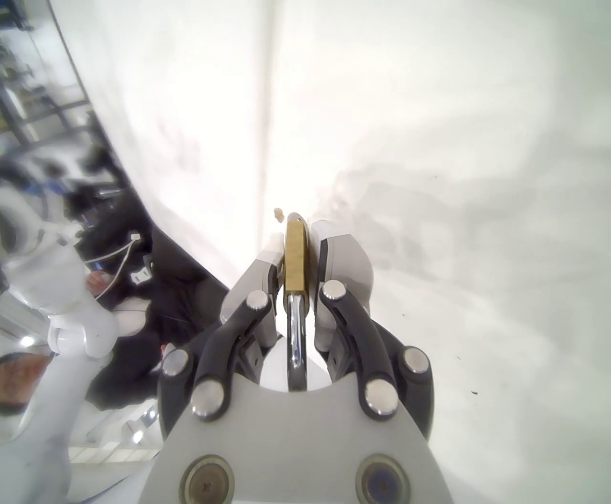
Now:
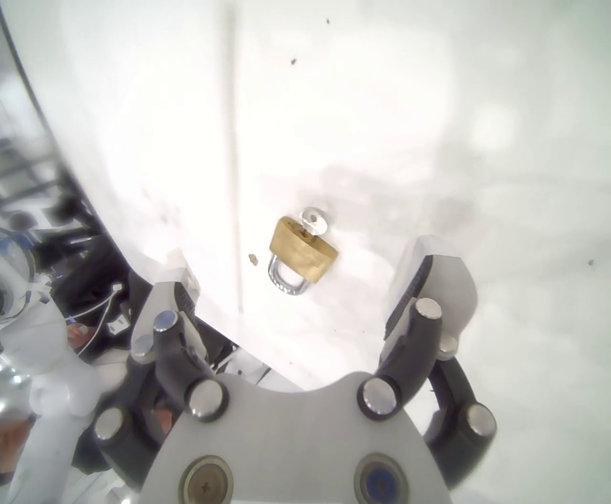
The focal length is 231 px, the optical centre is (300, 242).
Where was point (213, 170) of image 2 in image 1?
[239, 89]
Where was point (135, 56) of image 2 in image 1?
out of view
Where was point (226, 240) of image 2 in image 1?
[249, 188]
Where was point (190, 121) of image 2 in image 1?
[214, 18]
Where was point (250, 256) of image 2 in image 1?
[275, 210]
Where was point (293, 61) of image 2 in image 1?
out of view
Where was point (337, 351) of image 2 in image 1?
hidden
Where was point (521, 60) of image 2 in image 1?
out of view
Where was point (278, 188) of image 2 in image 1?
[324, 110]
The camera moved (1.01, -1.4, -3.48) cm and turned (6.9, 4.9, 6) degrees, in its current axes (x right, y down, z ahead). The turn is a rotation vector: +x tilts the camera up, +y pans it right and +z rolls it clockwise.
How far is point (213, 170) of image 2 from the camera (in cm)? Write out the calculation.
Same point in image 1: (239, 89)
Lens distortion: small
Corrected for the turn = (239, 89) rotated by (-6.9, -4.9, -6) degrees = (208, 130)
Disparity in y = 130 - 170 = -40 px
Pixels from centre = 130 - 242 = -112 px
Depth = (focal length * move down - pixels from centre * move ahead) / disparity = (231 * (-1.4) - (-112) * (-3.48)) / (-40) = (-323.4 - 389.76) / (-40) = -713.16 / (-40) = 17.8 cm
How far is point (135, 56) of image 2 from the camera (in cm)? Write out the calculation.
Same point in image 1: out of view, so can't triangulate
Estimated depth: about 14.9 cm
